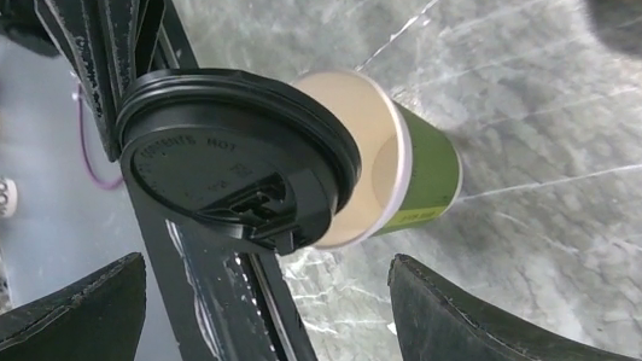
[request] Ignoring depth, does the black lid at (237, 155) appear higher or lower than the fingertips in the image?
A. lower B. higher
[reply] B. higher
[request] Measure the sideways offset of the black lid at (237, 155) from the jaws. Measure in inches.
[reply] Left 0.4 in.
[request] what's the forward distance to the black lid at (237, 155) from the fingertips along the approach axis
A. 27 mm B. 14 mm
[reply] A. 27 mm
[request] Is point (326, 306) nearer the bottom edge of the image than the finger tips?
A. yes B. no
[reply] A. yes
